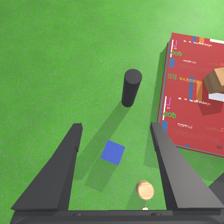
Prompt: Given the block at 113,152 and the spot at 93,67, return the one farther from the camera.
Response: The spot at 93,67

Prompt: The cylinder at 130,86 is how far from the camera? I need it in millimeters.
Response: Around 178 millimeters

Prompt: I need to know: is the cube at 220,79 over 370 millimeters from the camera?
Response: No

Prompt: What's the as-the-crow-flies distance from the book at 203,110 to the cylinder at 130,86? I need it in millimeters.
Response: Around 127 millimeters

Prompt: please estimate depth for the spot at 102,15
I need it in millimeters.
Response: Around 314 millimeters

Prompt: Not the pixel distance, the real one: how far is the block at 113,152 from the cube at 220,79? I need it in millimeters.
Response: Around 185 millimeters

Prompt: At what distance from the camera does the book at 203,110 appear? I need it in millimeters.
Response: Around 218 millimeters

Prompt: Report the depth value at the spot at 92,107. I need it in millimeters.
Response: Around 250 millimeters

